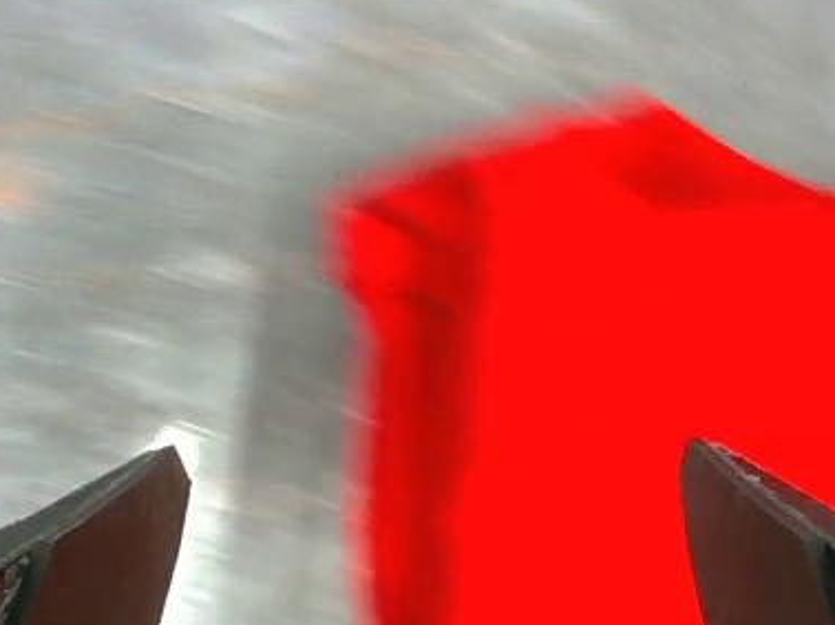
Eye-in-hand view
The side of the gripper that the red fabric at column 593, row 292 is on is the right.
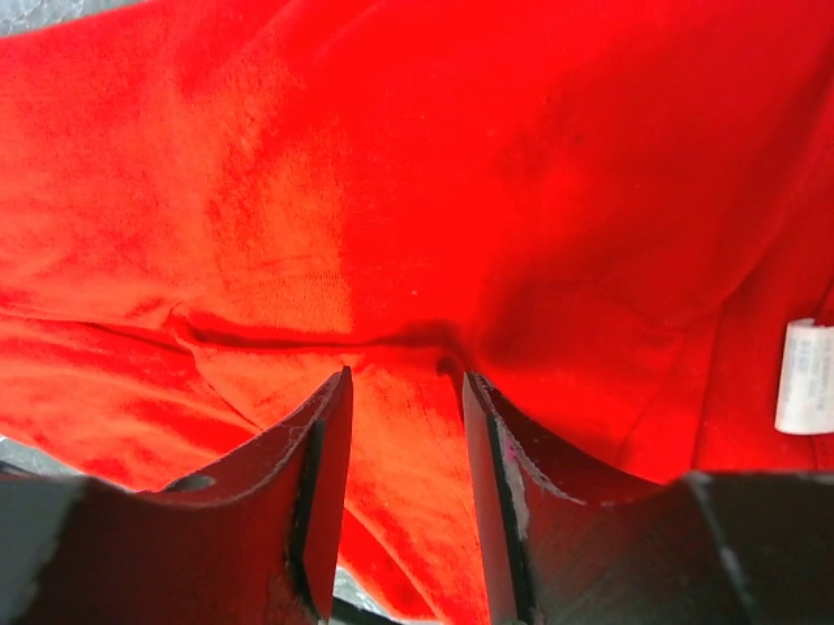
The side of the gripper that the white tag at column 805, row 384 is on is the right.
